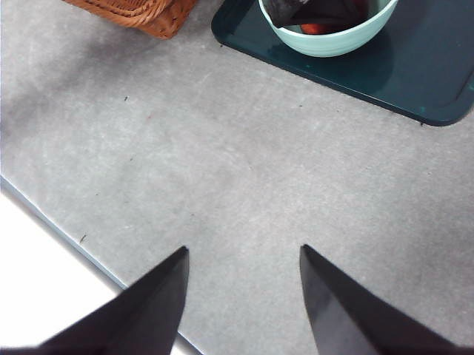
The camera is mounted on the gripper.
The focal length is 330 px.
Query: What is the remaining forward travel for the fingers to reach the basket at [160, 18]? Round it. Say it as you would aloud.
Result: Twenty-eight centimetres.
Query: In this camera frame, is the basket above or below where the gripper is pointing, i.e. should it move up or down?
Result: Up.
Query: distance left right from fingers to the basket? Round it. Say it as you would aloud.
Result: Left by nine centimetres.
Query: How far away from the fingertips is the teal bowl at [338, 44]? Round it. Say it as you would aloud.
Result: Twenty-one centimetres.
